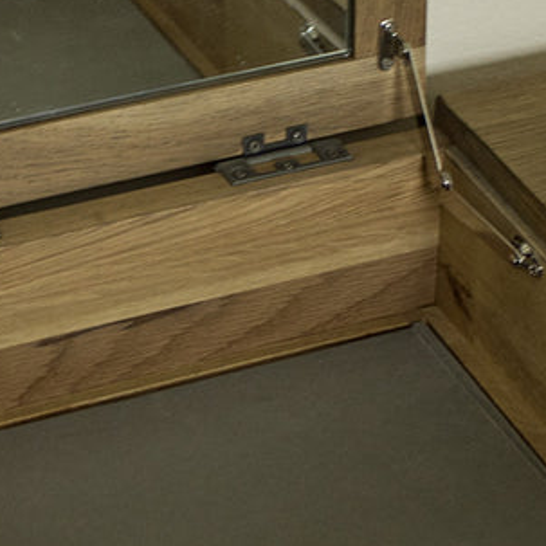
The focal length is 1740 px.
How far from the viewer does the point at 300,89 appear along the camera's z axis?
4.00 ft

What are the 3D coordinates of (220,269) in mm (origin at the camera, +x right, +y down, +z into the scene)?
(-36, -3, 1215)

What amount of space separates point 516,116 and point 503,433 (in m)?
0.23

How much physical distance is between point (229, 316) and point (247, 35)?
0.20 meters

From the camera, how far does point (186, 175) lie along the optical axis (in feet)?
4.02

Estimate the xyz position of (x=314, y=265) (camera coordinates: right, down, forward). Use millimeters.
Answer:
(30, -5, 1240)

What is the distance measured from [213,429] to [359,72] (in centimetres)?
27

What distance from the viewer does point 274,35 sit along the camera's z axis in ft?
4.00

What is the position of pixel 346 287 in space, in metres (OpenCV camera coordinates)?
(0.05, 0.01, 1.26)

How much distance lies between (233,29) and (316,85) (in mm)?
70

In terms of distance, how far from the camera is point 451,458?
116 centimetres

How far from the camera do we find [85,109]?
117 cm

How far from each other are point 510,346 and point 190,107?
277mm

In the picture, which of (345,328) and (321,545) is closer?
(321,545)

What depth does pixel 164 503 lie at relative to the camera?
1.12 metres

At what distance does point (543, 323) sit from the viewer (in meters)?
1.16

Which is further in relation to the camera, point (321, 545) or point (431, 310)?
point (431, 310)

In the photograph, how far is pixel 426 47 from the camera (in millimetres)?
1272

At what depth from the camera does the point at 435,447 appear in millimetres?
1164

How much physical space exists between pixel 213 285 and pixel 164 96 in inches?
5.4
